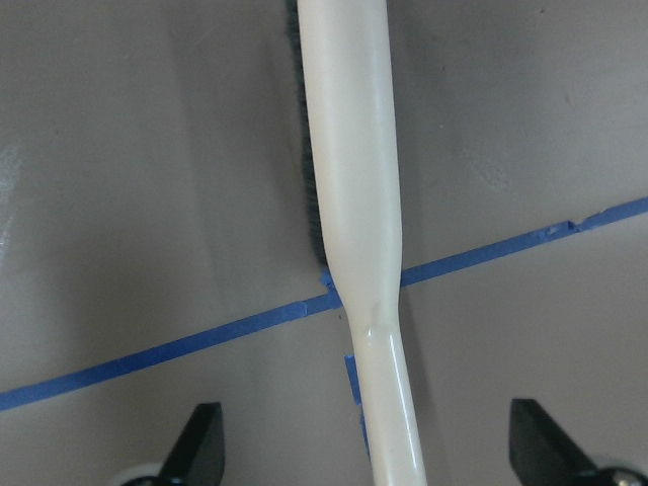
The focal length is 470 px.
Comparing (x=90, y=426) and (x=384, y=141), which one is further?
(x=90, y=426)

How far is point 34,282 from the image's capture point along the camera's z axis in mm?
243

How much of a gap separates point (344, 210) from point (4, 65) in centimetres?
17.6

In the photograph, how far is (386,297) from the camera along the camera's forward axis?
21.8 cm

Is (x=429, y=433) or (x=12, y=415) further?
(x=429, y=433)

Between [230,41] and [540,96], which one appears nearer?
[230,41]

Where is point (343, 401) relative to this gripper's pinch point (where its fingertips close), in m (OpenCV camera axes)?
(-0.002, 0.039, 0.129)

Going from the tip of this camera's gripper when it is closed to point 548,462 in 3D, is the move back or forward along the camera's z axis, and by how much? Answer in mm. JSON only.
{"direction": "back", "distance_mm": 39}

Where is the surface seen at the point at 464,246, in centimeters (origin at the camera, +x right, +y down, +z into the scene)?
(8.3, 0.1, 28.4)

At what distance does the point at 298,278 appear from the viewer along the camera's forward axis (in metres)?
0.269

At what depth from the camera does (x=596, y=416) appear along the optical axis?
0.329 metres

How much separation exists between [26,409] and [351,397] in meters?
0.182

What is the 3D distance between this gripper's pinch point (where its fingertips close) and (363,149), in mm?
108

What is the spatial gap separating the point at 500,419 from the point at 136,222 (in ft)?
0.855

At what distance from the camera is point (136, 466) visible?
272 mm

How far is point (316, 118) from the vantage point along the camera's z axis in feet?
0.665

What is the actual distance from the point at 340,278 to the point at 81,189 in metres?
0.140

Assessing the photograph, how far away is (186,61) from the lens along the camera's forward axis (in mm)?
236

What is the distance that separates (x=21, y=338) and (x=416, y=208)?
0.226 m

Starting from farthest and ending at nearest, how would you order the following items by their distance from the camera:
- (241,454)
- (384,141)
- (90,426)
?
(241,454)
(90,426)
(384,141)

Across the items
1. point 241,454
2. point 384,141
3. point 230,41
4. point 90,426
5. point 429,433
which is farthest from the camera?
point 429,433

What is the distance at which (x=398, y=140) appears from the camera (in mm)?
264

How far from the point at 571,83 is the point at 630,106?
44mm

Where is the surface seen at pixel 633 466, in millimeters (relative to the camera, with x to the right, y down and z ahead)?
(225, 163, 343)

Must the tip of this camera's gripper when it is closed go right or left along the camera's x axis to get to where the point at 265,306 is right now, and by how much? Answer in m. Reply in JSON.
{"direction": "left", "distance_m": 0.047}

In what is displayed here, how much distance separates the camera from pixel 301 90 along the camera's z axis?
24.9cm

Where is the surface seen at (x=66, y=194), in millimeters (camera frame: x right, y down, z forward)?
(-132, -25, 237)
